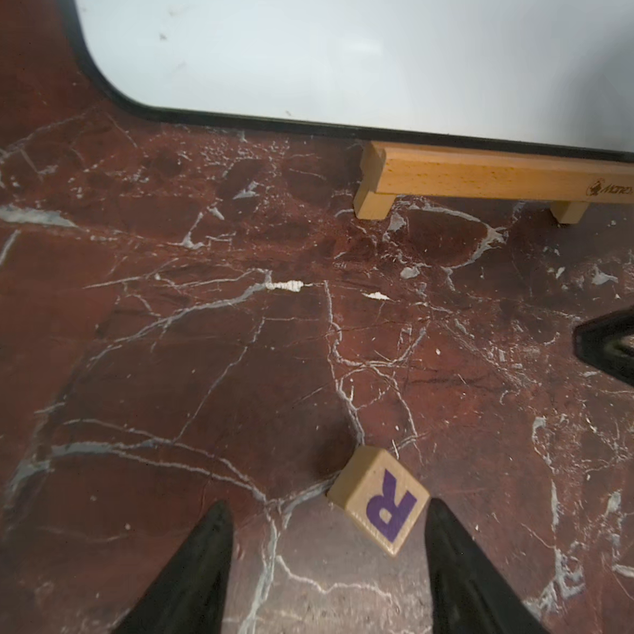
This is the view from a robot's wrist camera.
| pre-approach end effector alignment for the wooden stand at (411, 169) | right 4.0 centimeters; up 6.6 centimeters |
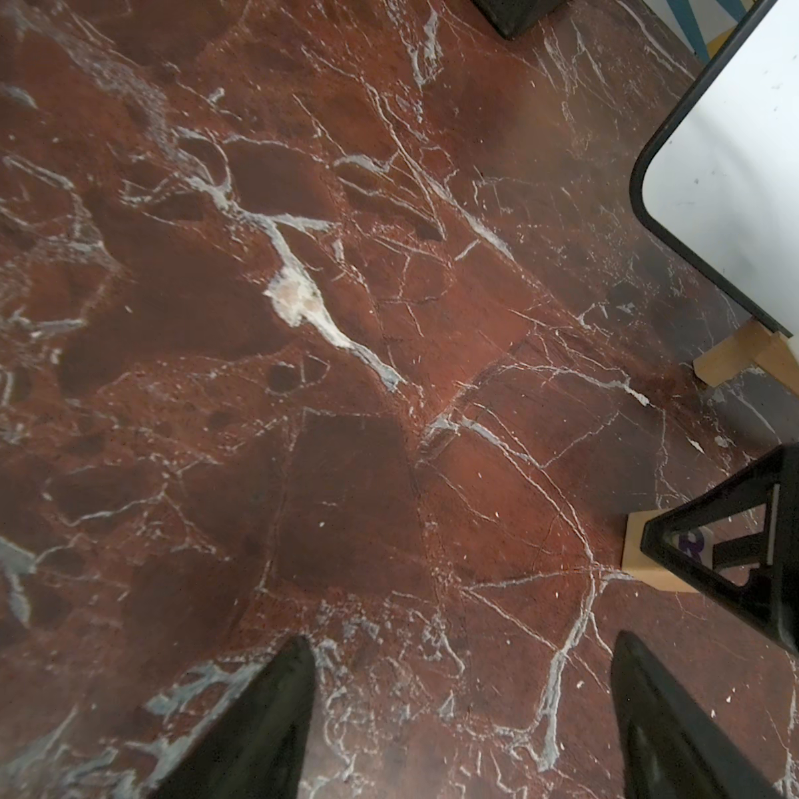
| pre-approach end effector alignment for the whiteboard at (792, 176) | right 16.1 centimeters; up 8.0 centimeters |
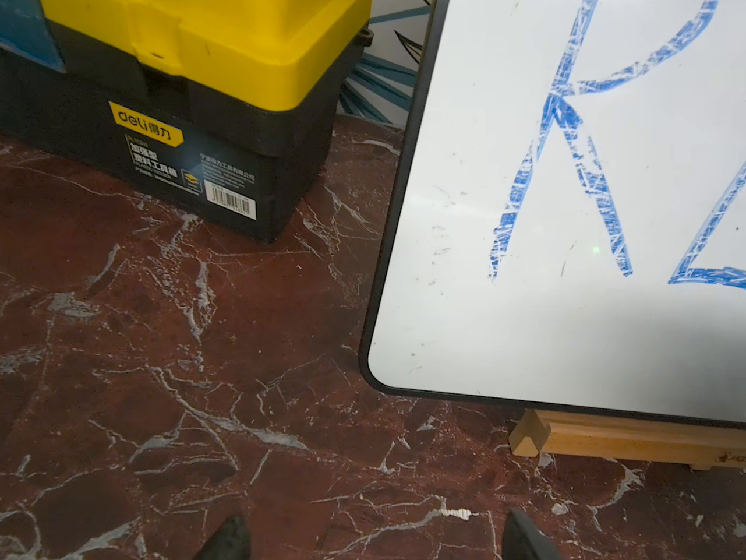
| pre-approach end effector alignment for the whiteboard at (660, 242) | right 15.1 centimeters; up 2.2 centimeters |
